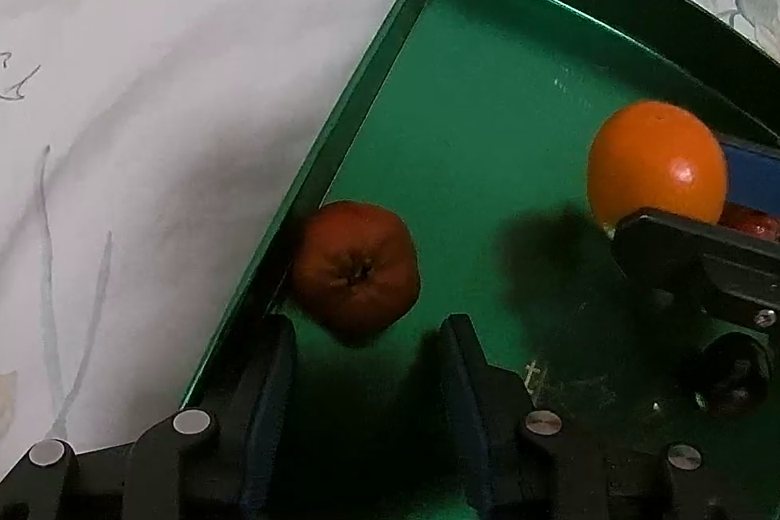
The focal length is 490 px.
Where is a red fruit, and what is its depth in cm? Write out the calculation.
Location: (355, 274)
Endpoints: (355, 202), (355, 337)
Size in pixels = 337 − 202 = 135 px
True size ≈ 3.1 cm
Depth = focal length × true size ÷ size in pixels = 490 × 3.1 ÷ 135 = 11.3 cm
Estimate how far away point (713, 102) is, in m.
0.171
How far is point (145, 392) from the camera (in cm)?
10.8
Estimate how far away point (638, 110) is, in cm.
10.3
